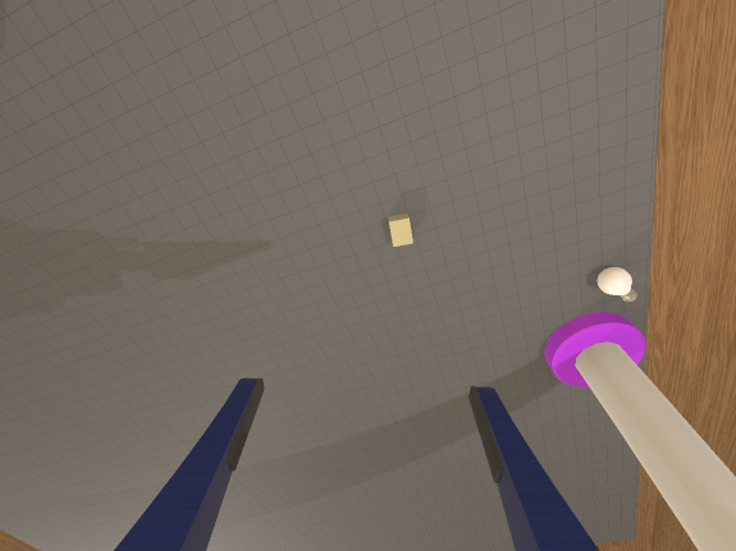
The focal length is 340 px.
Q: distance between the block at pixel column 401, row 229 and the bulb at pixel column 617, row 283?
19.6 centimeters

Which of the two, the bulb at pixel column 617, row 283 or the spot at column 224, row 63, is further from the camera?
The bulb at pixel column 617, row 283

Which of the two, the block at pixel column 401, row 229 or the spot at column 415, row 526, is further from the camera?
The spot at column 415, row 526

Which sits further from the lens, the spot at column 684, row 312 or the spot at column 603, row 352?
The spot at column 684, row 312

